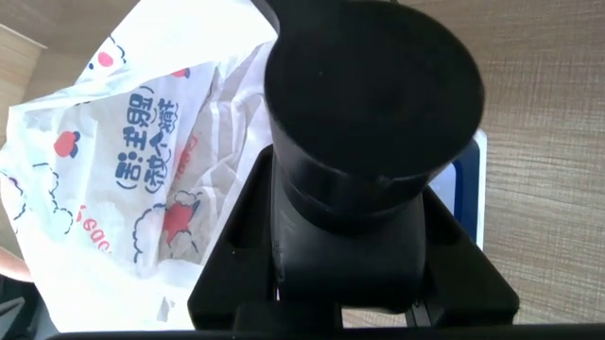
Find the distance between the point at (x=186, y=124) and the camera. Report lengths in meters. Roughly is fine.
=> 0.35 metres
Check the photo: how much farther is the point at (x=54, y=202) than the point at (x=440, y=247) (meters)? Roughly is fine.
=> 0.20 metres
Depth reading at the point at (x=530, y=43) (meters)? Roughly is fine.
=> 0.22 metres
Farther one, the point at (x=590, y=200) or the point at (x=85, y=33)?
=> The point at (x=85, y=33)
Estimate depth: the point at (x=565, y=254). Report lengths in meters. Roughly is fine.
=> 0.18 metres
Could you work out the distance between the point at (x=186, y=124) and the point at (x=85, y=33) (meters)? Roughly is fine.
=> 0.35 metres
